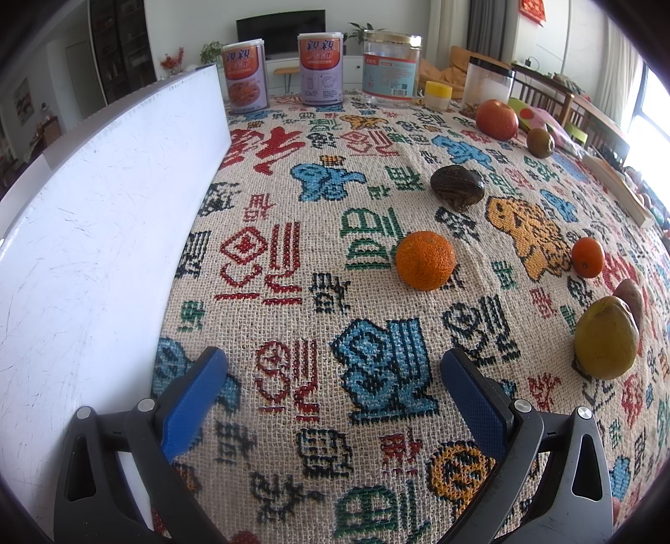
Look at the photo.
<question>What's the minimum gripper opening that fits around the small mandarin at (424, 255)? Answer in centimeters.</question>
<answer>I'd estimate 3.1 cm.</answer>
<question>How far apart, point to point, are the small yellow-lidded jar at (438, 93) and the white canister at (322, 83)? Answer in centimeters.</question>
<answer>Roughly 19.1 cm.</answer>
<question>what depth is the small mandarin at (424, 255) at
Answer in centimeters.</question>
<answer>It's about 12.3 cm away.</answer>
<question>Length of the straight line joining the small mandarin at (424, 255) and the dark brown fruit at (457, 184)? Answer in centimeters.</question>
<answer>Close to 8.1 cm.</answer>
